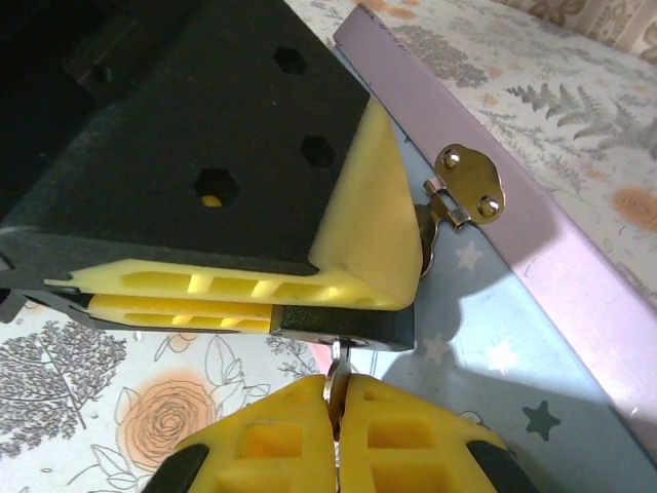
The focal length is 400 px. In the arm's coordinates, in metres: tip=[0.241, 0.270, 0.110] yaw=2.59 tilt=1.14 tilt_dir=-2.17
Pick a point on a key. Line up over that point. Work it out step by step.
Key: pixel (336, 373)
Going straight down, the gripper lands at: (336, 399)
Error right in the picture ≈ -0.001 m
Error up in the picture ≈ 0.000 m
Picture right, in the arm's axes = (cos(yaw), sin(yaw)) = (cos(2.59), sin(2.59)) = (-0.852, 0.524)
Picture up, in the arm's axes = (-sin(yaw), cos(yaw)) = (-0.524, -0.852)
Move = error right × picture right + error up × picture up = -0.001 × (-0.852, 0.524) + 0.000 × (-0.524, -0.852) = (0.001, -0.001) m
Target = tip + move = (0.241, 0.270) + (0.001, -0.001) = (0.242, 0.269) m
Distance to move = √(0.001² + (-0.001)²) = 0.001 m
Lined up to begin with (within 0.02 m)? 0.001 < 0.02, so yes
